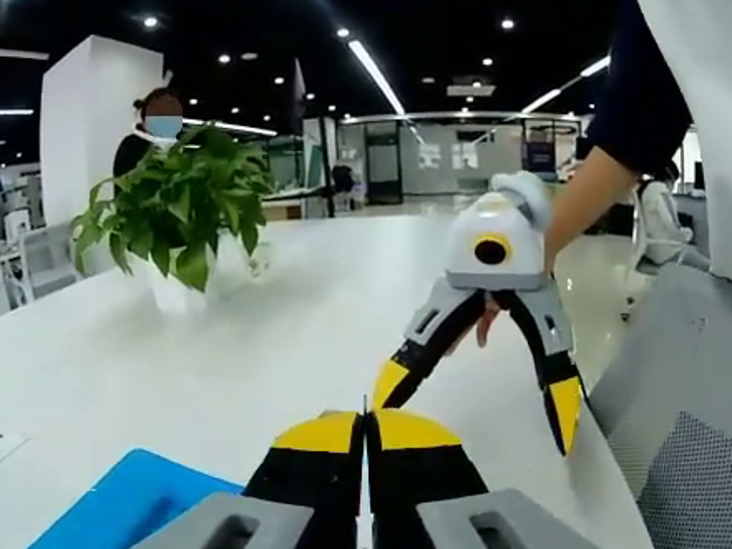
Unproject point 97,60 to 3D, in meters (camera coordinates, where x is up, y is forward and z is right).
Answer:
(1.902, 2.016, -2.464)

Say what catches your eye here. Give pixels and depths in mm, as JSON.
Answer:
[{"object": "potted plant", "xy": [181, 209], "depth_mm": 443}]

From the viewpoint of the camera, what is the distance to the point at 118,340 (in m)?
0.472

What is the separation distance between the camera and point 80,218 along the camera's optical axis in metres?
0.467

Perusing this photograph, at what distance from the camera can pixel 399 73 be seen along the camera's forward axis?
4.793m

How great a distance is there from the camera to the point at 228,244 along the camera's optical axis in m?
1.215

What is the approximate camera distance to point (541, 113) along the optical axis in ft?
16.991

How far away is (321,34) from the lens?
3472 mm

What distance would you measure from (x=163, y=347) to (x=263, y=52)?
445.6cm

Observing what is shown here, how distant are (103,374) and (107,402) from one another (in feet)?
0.265

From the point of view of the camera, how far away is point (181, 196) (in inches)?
18.02

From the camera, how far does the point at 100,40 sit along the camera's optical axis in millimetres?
1969

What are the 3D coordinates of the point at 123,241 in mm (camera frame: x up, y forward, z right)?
(47, 460, -386)

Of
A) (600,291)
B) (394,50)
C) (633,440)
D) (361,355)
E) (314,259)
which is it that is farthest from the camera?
(394,50)

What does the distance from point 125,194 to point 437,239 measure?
90.8 centimetres

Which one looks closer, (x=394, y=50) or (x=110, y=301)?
(x=110, y=301)

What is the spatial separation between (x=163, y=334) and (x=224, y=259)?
20.96 inches

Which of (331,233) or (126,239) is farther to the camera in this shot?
(331,233)
